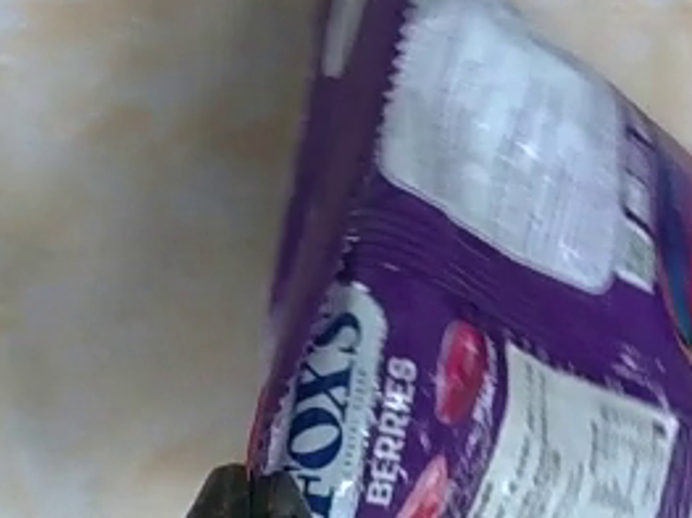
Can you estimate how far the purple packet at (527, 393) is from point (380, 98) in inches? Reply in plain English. The distance is about 2.4 in.
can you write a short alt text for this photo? a shiny candy packet with fox's branding lies on a pale mottled surface.
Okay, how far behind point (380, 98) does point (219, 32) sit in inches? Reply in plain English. Roughly 2.1 in farther from the camera.
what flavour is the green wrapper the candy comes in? the wrapper is purple, and it says berries
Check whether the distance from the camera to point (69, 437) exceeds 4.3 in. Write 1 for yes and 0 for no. 1
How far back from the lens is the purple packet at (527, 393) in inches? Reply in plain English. 7.2 in.
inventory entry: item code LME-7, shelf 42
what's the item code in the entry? LME-7
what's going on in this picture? it's a close-up, slightly blurry view of a purple fox's berries packet on a beige surface, with a dark tip poking in at the bottom edge.
